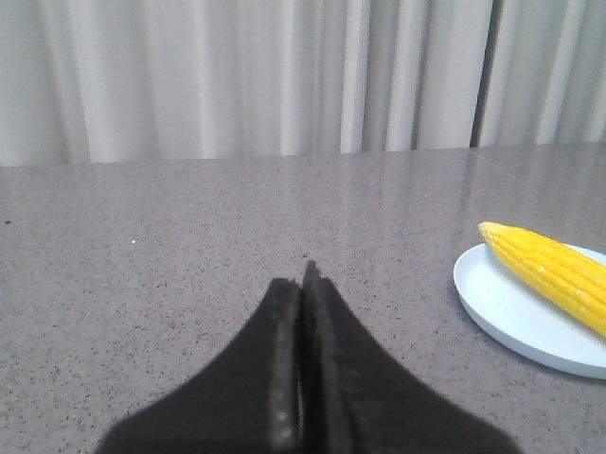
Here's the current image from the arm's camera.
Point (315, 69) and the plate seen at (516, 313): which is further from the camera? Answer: point (315, 69)
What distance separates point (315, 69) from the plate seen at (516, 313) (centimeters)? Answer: 51.3
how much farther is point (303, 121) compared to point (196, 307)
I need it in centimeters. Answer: 38.3
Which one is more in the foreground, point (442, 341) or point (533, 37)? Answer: point (442, 341)
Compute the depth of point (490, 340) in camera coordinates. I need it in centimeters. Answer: 37.1
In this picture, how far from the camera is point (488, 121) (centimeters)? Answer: 84.6
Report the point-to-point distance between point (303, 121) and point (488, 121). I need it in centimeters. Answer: 33.9
